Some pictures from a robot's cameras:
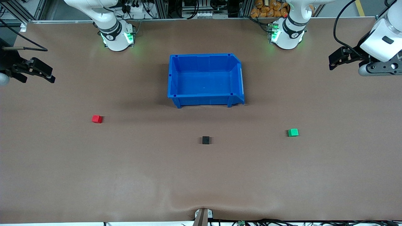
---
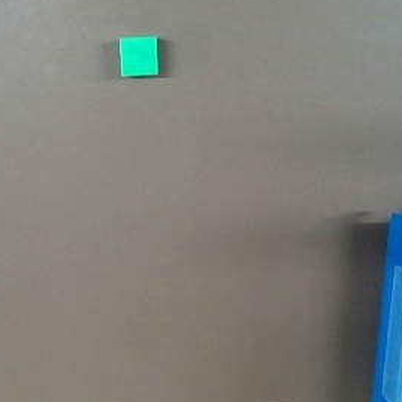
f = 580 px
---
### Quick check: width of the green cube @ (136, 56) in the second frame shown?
Roughly 4 cm

